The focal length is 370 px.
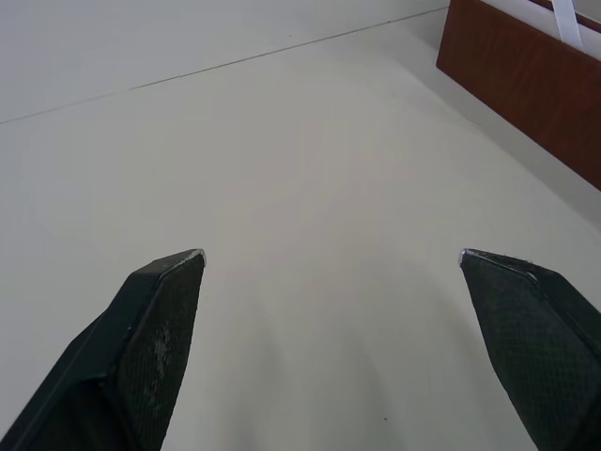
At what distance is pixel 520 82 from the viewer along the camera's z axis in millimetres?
203

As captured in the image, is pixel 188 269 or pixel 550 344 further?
pixel 188 269

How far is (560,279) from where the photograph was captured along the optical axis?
0.07 metres

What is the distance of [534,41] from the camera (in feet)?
0.62

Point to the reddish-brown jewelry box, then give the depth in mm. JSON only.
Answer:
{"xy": [526, 89], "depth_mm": 201}

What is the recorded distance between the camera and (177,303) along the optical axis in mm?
80

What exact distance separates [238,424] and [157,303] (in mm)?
75

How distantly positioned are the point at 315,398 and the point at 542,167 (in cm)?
16.8

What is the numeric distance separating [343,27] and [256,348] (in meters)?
0.28

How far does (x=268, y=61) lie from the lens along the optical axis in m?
0.28

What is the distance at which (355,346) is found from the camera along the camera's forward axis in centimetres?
14.1

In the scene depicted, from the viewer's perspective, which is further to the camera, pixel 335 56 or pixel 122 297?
pixel 335 56

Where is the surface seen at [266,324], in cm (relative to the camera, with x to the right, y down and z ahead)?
(-1.3, 3.9, 14.6)

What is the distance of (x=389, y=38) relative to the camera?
0.30 meters

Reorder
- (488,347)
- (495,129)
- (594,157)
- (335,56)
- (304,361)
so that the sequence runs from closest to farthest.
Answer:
(488,347) < (304,361) < (594,157) < (495,129) < (335,56)

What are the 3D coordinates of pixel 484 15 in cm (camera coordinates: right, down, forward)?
(10.7, -12.1, 21.1)

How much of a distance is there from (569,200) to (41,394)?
0.22 meters

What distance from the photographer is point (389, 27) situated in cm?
30.6
